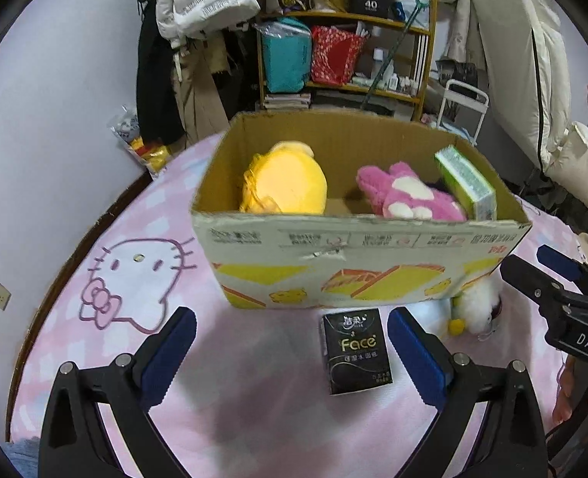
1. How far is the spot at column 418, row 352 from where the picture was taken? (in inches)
2.9
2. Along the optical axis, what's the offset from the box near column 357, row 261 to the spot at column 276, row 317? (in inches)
2.1
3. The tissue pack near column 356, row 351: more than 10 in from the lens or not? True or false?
False.
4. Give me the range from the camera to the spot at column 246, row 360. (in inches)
6.5
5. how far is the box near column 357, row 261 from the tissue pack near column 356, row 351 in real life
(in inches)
2.9
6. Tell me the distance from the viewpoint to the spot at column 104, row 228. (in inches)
33.2
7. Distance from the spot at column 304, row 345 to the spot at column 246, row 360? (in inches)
1.9
